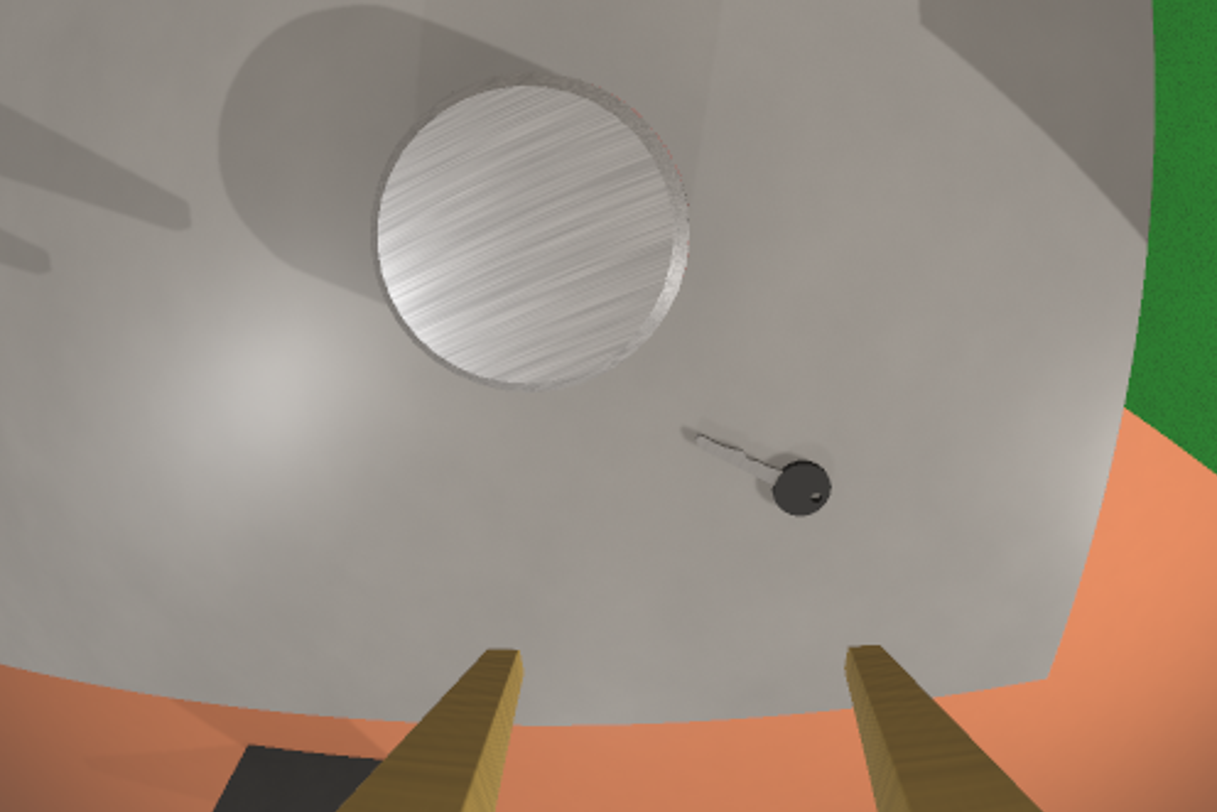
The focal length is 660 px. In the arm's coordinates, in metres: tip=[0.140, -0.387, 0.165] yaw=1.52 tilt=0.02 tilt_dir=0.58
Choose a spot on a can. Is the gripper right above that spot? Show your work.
Can: at (528, 231)
Going straight down, the gripper lands at: (678, 465)
Gap right in the picture ≈ -0.036 m
Gap up in the picture ≈ 0.082 m
Picture right, in the arm's axes = (cos(yaw), sin(yaw)) = (cos(1.52), sin(1.52)) = (0.051, 0.999)
Picture up, in the arm's axes = (-sin(yaw), cos(yaw)) = (-0.999, 0.051)
Move = gap right * picture right + gap up * picture up = -0.036 * (0.051, 0.999) + 0.082 * (-0.999, 0.051) = (-0.084, -0.032) m
Target = tip + move = (0.140, -0.387) + (-0.084, -0.032) = (0.056, -0.419) m
Distance to move = sqrt((-0.084)^2 + (-0.032)^2) = 0.090 m
Lined up (within 0.02 m)? 0.090 >= 0.02, so no
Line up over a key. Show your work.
Key: at (783, 479)
Going straight down, the gripper lands at: (678, 465)
Gap right in the picture ≈ 0.035 m
Gap up in the picture ≈ -0.004 m
Picture right, in the arm's axes = (cos(yaw), sin(yaw)) = (cos(1.52), sin(1.52)) = (0.051, 0.999)
Picture up, in the arm's axes = (-sin(yaw), cos(yaw)) = (-0.999, 0.051)
Move = gap right * picture right + gap up * picture up = 0.035 * (0.051, 0.999) + (-0.004) * (-0.999, 0.051) = (0.006, 0.035) m
Target = tip + move = (0.140, -0.387) + (0.006, 0.035) = (0.146, -0.352) m
Distance to move = sqrt(0.006^2 + 0.035^2) = 0.036 m
Already lined up (within 0.02 m)? 0.036 >= 0.02, so no
